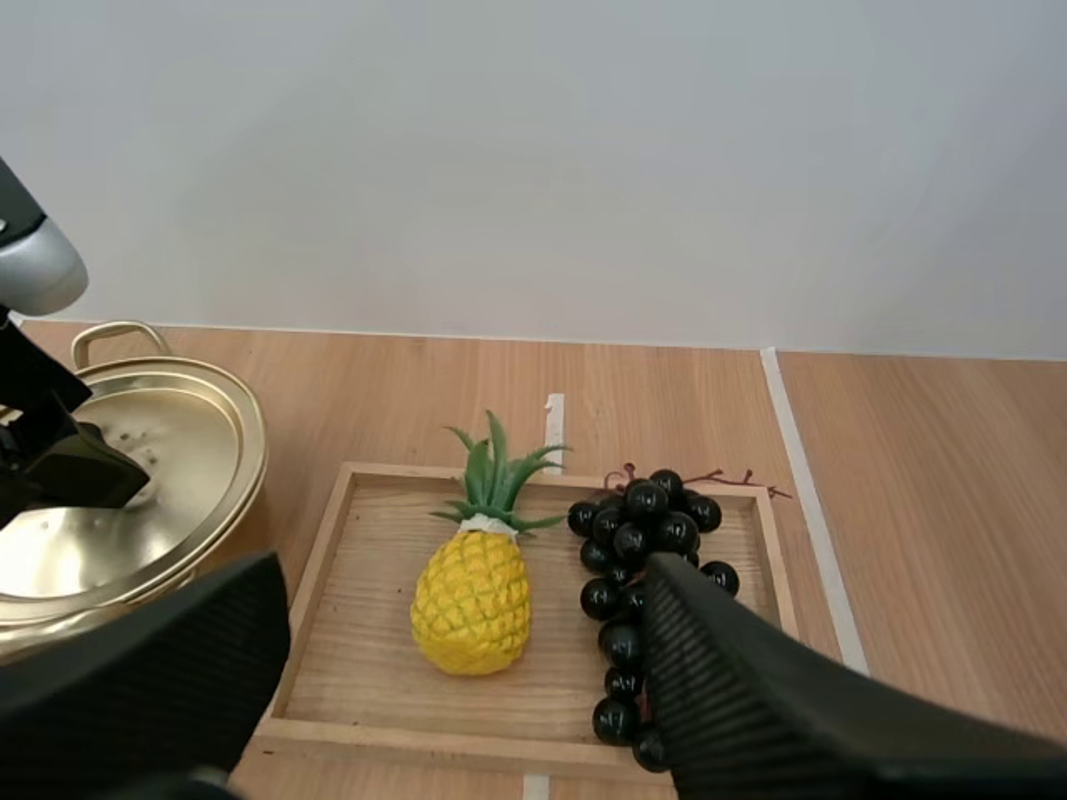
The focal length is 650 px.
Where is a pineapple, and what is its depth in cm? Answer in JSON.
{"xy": [472, 592], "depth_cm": 29.7}
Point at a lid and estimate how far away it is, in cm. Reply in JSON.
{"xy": [184, 417], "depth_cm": 36.5}
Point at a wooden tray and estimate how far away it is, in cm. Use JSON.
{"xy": [360, 692], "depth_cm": 32.2}
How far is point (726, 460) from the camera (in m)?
0.434
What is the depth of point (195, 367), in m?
0.387
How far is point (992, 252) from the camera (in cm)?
43.6
